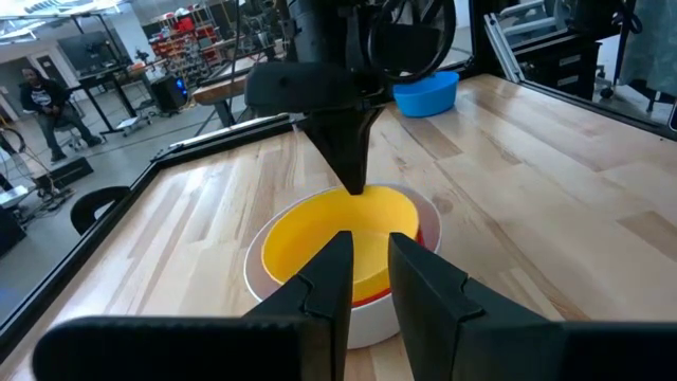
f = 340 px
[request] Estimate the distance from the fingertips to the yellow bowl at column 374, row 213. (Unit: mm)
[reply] approximately 187 mm
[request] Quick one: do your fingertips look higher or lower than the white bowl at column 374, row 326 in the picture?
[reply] higher
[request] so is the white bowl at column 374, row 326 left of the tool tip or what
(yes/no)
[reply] no
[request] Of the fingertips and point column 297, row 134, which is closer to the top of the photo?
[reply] point column 297, row 134
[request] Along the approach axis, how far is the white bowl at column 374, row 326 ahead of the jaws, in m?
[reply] approximately 0.088 m
